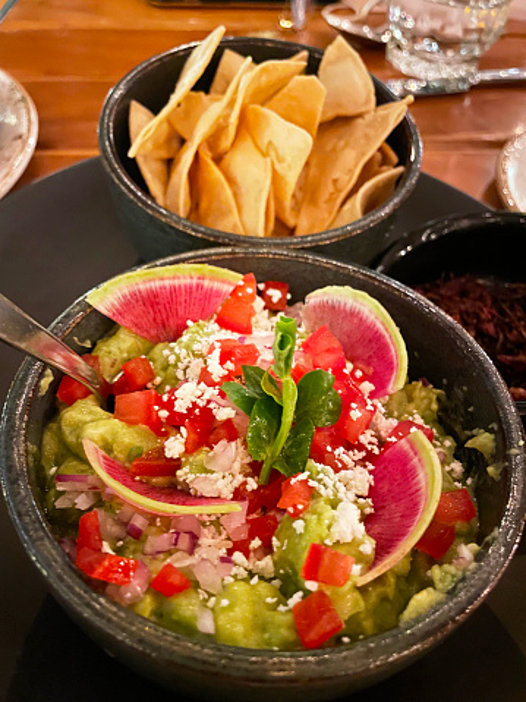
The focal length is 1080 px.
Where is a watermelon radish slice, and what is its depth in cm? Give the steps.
Location: (402, 500)
Edge pixels: (372, 579), (421, 431)
Apparent size = √((421 − 372)² + (579 − 431)²) = 156 px
True size ≈ 4.6 cm
Depth = focal length × true size / apparent size = 1080 × 4.6 / 156 = 31.8 cm
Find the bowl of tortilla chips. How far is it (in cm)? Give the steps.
Location: (257, 150)
Edge pixels: (101, 141), (421, 159)
Apparent size = √((421 − 101)² + (159 − 141)²) = 321 px
True size ≈ 13.2 cm
Depth = focal length × true size / apparent size = 1080 × 13.2 / 321 = 44.4 cm
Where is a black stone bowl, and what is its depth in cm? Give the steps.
Location: (195, 236)
Edge pixels: (98, 137), (403, 201)
Apparent size = √((403 − 98)² + (201 − 137)²) = 312 px
True size ≈ 12.1 cm
Depth = focal length × true size / apparent size = 1080 × 12.1 / 312 = 41.9 cm
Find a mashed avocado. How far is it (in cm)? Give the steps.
Location: (264, 537)
Edge pixels: (44, 449), (457, 576)
Apparent size = √((457 − 44)² + (576 − 449)²) = 432 px
True size ≈ 12.6 cm
Depth = focal length × true size / apparent size = 1080 × 12.6 / 432 = 31.5 cm
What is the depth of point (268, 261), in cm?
37.7
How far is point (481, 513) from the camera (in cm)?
33.6
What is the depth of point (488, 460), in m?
0.341
